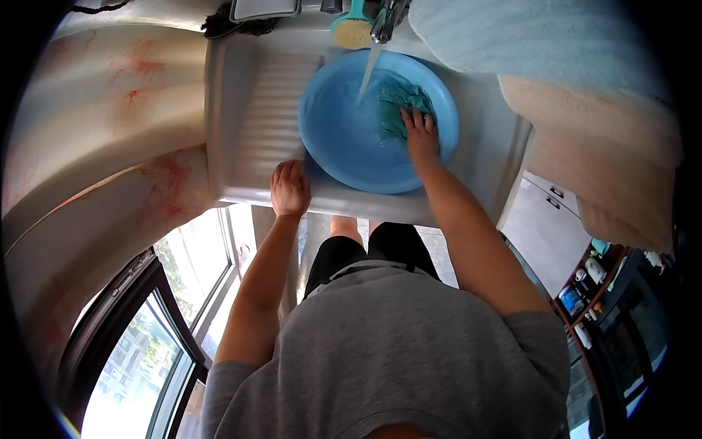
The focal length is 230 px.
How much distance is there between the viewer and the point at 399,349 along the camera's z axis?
18.6 cm

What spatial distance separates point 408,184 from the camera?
0.61 metres

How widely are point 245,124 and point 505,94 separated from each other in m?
0.56

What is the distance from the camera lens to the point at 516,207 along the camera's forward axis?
1162 mm

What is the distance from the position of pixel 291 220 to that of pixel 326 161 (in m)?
0.17

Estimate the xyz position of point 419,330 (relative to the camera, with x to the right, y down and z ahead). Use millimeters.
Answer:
(73, 114, 199)

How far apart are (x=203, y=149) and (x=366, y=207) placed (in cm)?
43.3

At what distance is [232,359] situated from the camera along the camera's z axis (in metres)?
0.22

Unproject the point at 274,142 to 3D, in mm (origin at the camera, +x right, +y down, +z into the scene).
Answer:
(-188, -193, 537)

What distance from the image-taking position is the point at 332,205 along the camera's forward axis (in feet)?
1.77

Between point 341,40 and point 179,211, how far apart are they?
0.45m

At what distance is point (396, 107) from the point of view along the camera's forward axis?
0.54m

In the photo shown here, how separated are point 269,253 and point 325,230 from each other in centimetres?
102.3

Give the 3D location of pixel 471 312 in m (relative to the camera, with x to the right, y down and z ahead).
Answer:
(0.132, 0.101, 0.197)

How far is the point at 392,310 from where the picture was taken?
0.23m

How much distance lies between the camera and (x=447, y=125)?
1.610 ft

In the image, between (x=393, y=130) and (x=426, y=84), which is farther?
(x=393, y=130)

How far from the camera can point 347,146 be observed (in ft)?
1.83

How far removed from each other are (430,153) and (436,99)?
0.15 m
